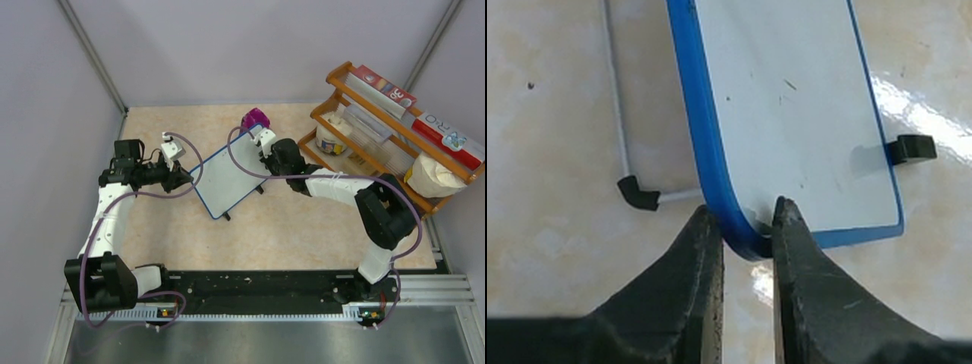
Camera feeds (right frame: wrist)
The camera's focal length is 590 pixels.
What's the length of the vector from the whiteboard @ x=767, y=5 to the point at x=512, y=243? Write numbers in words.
eight inches

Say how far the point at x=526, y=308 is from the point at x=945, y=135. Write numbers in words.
ten inches

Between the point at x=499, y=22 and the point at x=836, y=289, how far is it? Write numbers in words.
thirteen inches

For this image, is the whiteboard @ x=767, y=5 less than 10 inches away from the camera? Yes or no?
yes

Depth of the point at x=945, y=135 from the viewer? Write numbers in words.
thirteen inches

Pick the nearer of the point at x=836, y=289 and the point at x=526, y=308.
the point at x=836, y=289

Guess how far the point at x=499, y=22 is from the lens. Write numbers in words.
fourteen inches

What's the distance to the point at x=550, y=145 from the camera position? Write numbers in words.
thirteen inches

